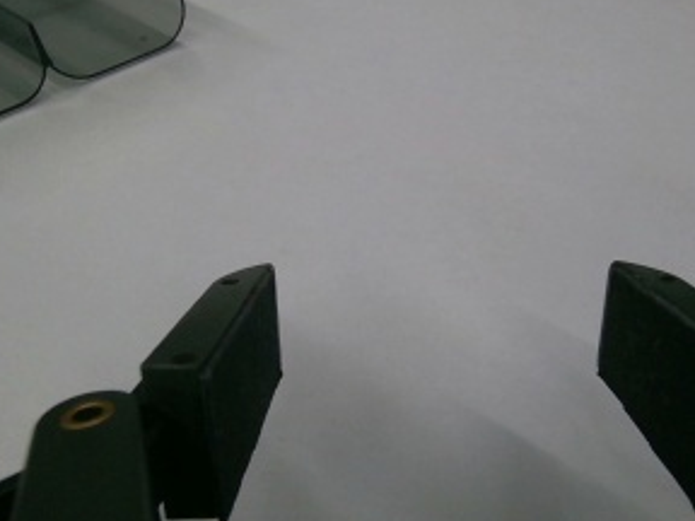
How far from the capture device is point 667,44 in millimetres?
257

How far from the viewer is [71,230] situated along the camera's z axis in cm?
16.0

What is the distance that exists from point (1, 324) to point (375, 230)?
0.333 feet

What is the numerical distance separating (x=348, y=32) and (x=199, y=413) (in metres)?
0.223

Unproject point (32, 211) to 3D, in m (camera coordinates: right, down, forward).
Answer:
(-0.093, -0.015, 0.165)

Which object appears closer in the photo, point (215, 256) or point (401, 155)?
point (215, 256)

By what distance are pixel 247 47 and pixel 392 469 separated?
192mm

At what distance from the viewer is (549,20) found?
269mm

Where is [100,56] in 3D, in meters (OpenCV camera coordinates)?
(-0.097, -0.081, 0.215)

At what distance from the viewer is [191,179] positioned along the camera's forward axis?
176 millimetres

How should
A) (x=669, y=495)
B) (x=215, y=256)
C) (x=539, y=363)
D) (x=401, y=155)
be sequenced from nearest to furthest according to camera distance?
1. (x=669, y=495)
2. (x=539, y=363)
3. (x=215, y=256)
4. (x=401, y=155)

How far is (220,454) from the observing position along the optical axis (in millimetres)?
69

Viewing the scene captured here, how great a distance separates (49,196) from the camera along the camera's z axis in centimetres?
16.9

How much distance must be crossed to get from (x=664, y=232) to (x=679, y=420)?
0.374ft

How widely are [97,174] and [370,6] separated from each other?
0.166 meters

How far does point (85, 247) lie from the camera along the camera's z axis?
15.6 centimetres

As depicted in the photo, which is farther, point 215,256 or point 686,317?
point 215,256

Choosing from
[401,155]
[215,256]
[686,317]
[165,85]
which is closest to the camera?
[686,317]

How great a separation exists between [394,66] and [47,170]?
140mm

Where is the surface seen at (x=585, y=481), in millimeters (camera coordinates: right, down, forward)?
(54, 50, 114)

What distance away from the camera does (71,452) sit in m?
0.058

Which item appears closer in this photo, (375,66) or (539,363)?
(539,363)

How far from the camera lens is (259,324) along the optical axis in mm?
87
